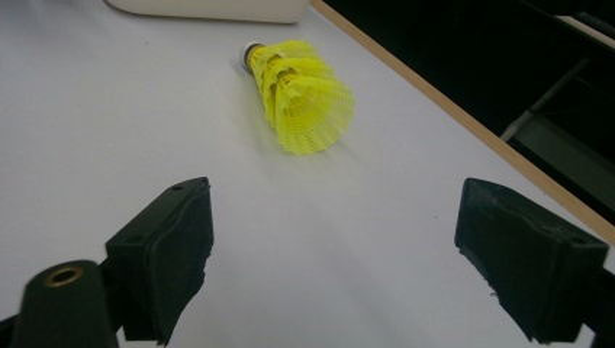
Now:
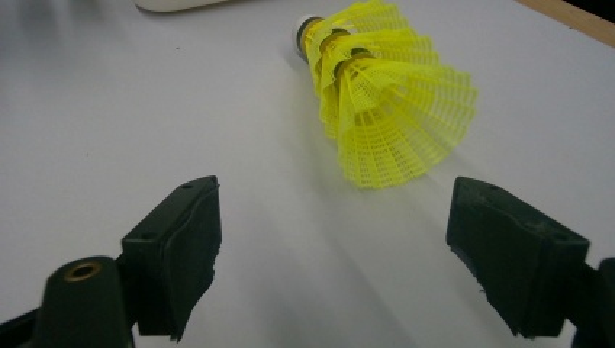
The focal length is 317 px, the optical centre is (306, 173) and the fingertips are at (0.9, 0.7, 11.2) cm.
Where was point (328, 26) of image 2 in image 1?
[270, 51]
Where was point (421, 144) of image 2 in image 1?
[323, 131]
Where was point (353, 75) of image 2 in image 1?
[286, 82]
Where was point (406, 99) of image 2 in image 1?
[316, 102]
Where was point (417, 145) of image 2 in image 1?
[320, 132]
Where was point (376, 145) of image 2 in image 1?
[295, 129]
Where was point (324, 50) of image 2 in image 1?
[269, 63]
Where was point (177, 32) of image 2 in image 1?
[145, 31]
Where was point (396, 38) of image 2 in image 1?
[312, 65]
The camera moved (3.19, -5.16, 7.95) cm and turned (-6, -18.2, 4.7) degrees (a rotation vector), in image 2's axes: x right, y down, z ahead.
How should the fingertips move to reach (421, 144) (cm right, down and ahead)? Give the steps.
Match in image 1: (323, 131)
Lens distortion: small
Corrected for the turn = (323, 131) rotated by (6, 18.2, -4.7) degrees = (425, 86)
Parallax in y = 86 − 144 = -58 px
Pixels from centre = 86 − 173 = -87 px
Depth = (focal length × move down − pixels from centre × move ahead) ÷ parallax = (317 × (-5.16) − (-87) × 7.95) ÷ (-58) = (-1635.72 − (-691.65)) ÷ (-58) = -944.07 ÷ (-58) = 16.3 cm
Right of the camera = (x − centre x) × depth ÷ focal length = (421 − 306) × 16.3 ÷ 317 = 5.9 cm
Down from the camera = (y − centre y) × depth ÷ focal length = (144 − 173) × 16.3 ÷ 317 = -1.5 cm
From the fingertips = (right, down, depth) − fingertips = (5.9, -1.5, 16.3) − (0.9, 0.7, 11.2) = (5.0, -2.2, 5.1) cm
Between the fingers? no
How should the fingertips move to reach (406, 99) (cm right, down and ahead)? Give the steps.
Match in image 1: (316, 102)
Lens distortion: small
Corrected for the turn = (316, 102) rotated by (6, 18.2, -4.7) degrees = (415, 55)
Parallax in y = 55 − 99 = -44 px
Pixels from centre = 55 − 173 = -118 px
Depth = (focal length × move down − pixels from centre × move ahead) ÷ parallax = (317 × (-5.16) − (-118) × 7.95) ÷ (-44) = (-1635.72 − (-938.1)) ÷ (-44) = -697.62 ÷ (-44) = 15.9 cm
Right of the camera = (x − centre x) × depth ÷ focal length = (406 − 306) × 15.9 ÷ 317 = 5.0 cm
Down from the camera = (y − centre y) × depth ÷ focal length = (99 − 173) × 15.9 ÷ 317 = -3.7 cm
From the fingertips = (right, down, depth) − fingertips = (5.0, -3.7, 15.9) − (0.9, 0.7, 11.2) = (4.1, -4.4, 4.7) cm
Between the fingers? no
